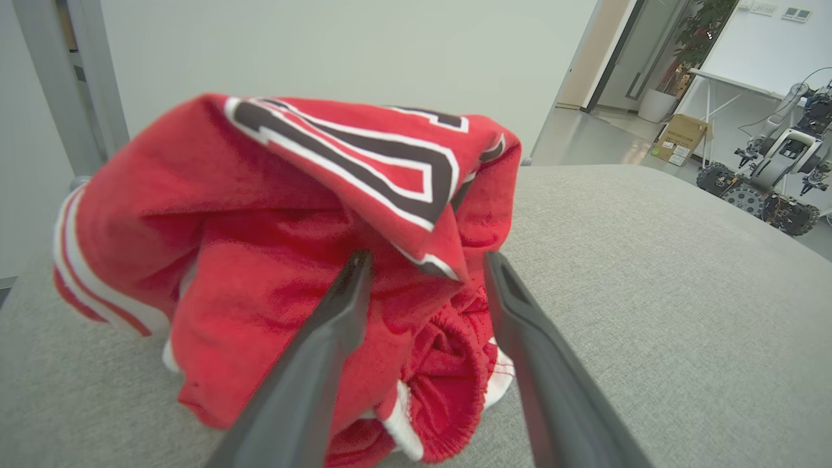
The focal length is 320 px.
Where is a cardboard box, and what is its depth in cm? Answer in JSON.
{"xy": [680, 139], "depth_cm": 242.6}
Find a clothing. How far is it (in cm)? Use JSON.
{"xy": [260, 260], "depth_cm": 9.9}
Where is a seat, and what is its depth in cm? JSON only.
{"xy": [649, 292], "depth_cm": 29.8}
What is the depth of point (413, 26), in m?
0.575
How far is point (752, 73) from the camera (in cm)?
223.7
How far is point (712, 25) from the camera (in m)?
3.271
